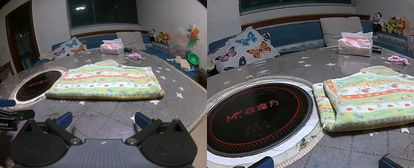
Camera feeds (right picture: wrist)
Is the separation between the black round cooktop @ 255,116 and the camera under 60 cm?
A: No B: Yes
B
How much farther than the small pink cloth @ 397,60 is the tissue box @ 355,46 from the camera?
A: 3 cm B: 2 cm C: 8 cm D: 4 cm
C
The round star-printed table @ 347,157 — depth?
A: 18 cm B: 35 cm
A
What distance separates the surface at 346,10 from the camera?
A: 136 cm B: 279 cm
B
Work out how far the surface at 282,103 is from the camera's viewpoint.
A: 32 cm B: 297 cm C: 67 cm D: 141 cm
A
